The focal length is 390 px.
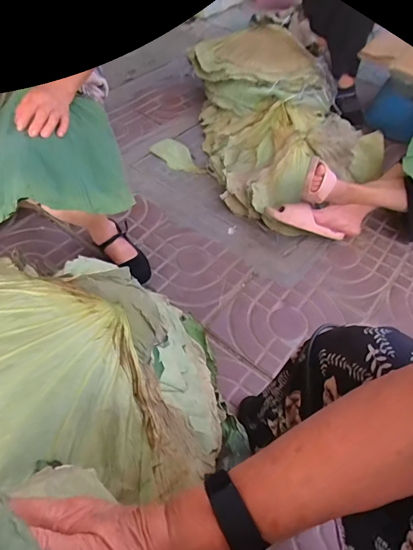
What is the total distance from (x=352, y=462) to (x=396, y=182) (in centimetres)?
100.5

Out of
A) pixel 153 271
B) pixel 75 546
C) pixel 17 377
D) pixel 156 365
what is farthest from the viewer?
pixel 153 271

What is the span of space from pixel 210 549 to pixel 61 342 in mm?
382

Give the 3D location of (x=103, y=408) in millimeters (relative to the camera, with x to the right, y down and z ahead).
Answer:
(-144, 187, 542)

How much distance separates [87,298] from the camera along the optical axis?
0.629m

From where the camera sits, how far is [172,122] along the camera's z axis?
158.4cm

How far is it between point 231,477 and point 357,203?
1041 millimetres

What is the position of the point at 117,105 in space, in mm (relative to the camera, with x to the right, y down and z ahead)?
(-366, -701, 1592)

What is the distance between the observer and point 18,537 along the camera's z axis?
18.3 cm

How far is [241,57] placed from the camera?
4.858 ft

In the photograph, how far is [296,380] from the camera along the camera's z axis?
428 millimetres

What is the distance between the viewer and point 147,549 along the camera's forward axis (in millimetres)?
268

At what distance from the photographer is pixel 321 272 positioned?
111.4cm

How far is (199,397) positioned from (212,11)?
2273mm

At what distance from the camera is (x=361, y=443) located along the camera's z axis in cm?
27.4

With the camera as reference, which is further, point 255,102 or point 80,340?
point 255,102

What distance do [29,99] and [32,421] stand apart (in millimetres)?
592

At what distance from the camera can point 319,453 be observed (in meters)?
0.284

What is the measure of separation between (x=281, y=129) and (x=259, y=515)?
3.983 ft

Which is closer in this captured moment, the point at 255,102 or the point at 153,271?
the point at 153,271

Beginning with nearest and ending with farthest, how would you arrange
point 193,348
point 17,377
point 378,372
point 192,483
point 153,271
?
1. point 378,372
2. point 17,377
3. point 192,483
4. point 193,348
5. point 153,271

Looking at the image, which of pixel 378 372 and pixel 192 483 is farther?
pixel 192 483

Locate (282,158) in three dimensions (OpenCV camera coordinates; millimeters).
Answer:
(242, -373, 1228)
